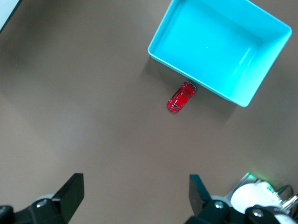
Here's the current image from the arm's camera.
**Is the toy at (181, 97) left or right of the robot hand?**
right

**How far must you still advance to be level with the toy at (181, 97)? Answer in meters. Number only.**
0.384

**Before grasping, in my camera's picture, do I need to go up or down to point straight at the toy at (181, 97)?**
up

